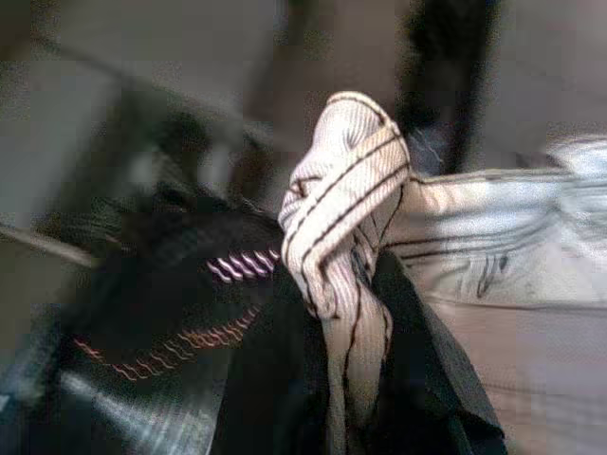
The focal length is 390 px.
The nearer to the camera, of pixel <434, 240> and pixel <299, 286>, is pixel <299, 286>.
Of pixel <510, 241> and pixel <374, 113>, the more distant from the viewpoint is pixel <510, 241>.
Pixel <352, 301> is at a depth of 6.1 centimeters.
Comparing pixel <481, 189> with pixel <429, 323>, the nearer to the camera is pixel <429, 323>.
